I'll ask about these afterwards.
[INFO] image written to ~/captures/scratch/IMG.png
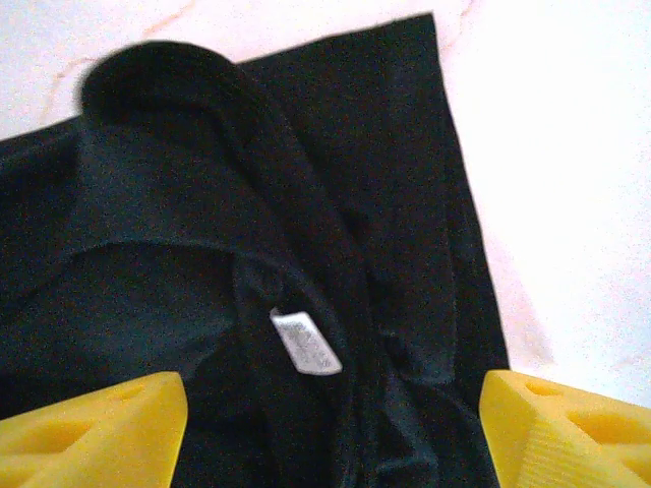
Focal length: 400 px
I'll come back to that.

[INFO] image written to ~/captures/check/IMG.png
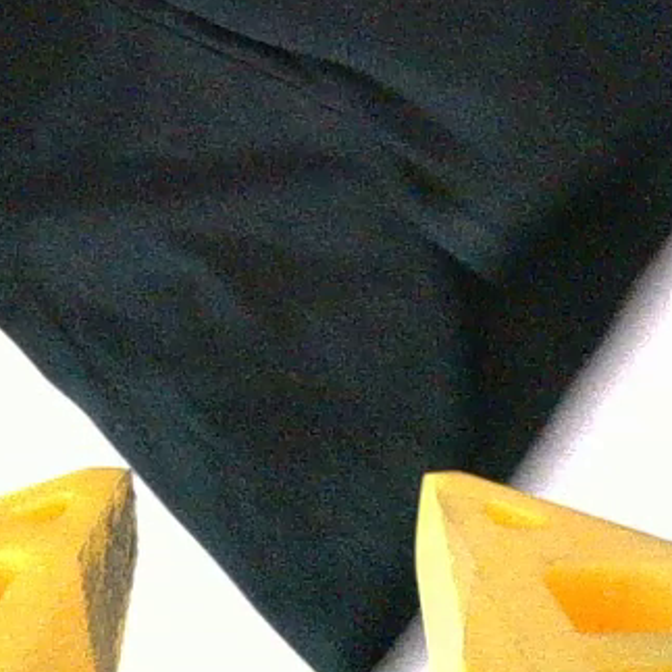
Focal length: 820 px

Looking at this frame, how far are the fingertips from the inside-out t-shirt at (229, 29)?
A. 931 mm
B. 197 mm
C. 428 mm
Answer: B. 197 mm
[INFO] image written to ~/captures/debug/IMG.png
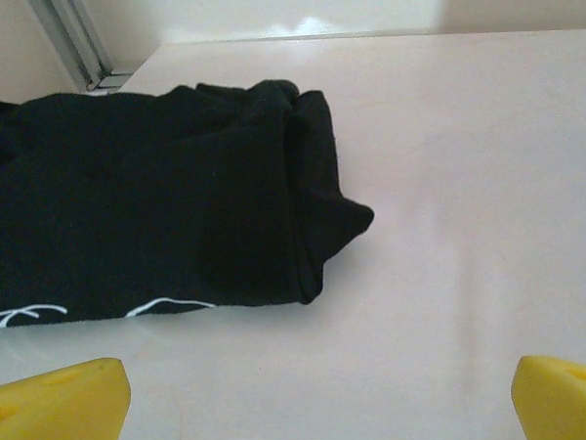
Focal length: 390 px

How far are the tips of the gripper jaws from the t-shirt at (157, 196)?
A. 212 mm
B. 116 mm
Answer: B. 116 mm
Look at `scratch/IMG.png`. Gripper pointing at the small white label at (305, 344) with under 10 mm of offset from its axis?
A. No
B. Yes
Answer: A. No
